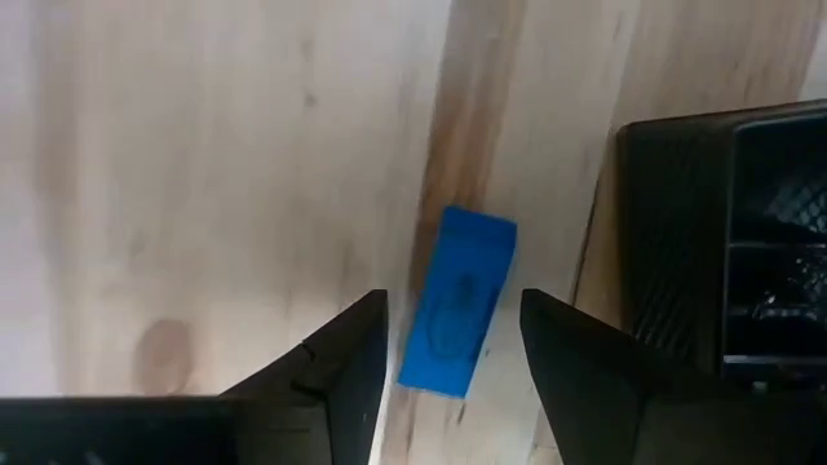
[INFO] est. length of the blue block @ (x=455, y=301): 0.049 m
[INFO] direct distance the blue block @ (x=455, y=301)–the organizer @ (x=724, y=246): 0.057 m
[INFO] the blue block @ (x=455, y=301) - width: 0.019 m
